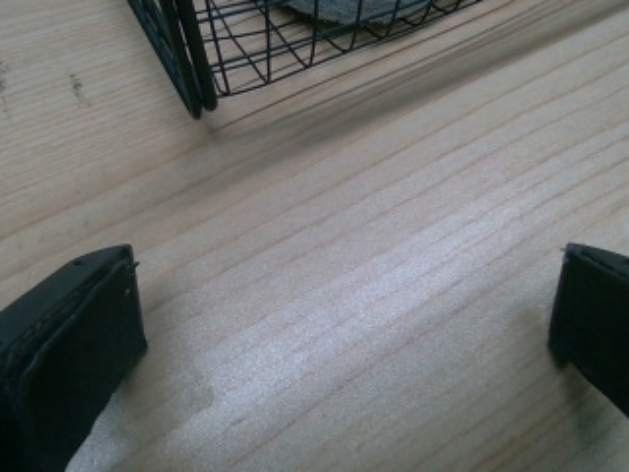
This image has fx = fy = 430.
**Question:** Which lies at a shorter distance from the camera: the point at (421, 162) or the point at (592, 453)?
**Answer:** the point at (592, 453)

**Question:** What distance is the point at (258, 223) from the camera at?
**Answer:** roughly 11.1cm

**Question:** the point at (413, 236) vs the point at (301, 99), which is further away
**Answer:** the point at (301, 99)

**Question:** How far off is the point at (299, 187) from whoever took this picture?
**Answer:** roughly 11.7cm

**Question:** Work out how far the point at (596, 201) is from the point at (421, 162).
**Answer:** roughly 4.7cm

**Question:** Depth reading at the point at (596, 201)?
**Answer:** roughly 11.7cm

